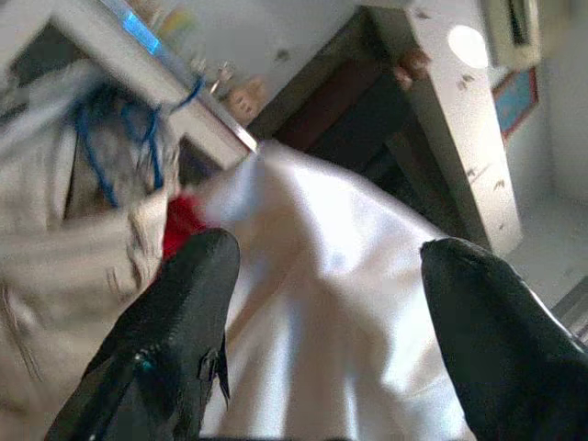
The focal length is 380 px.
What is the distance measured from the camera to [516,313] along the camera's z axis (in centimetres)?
6.6

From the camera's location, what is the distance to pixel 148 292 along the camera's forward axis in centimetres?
7.0

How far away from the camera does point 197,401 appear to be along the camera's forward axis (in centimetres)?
7.3

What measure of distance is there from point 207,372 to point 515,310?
0.197ft

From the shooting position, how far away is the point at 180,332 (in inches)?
2.48

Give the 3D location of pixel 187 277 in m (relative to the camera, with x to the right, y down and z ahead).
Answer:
(-0.021, 0.011, 0.073)

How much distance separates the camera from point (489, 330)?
6.9cm

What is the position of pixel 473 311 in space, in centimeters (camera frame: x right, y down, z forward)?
(3.5, 1.8, 7.4)

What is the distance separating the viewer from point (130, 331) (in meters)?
0.06

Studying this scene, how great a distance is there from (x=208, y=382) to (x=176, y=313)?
22 mm

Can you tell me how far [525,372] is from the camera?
0.201 ft

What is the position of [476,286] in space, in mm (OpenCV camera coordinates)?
(36, 13, 76)

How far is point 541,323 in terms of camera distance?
0.210 ft

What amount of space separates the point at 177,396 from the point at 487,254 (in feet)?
0.23

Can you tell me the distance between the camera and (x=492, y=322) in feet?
0.23
